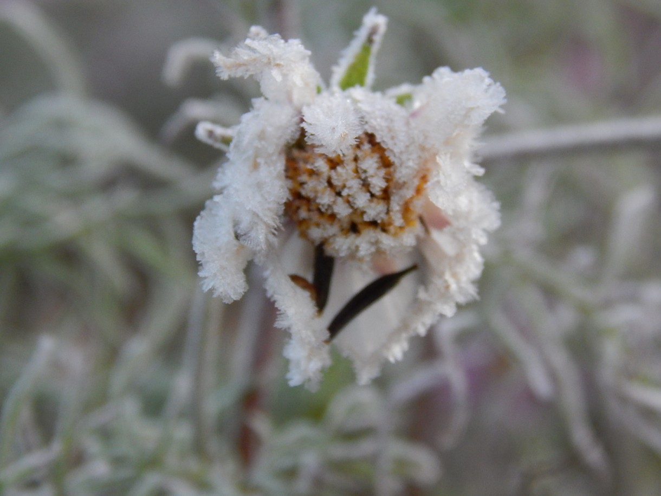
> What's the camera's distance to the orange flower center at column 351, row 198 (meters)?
About 0.09 meters.
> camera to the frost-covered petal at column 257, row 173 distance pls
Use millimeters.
I'd say 87 millimeters.
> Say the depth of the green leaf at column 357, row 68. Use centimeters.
The camera is 10 centimeters from the green leaf at column 357, row 68.
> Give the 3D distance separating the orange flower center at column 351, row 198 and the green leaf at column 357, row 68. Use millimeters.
I get 15 millimeters.
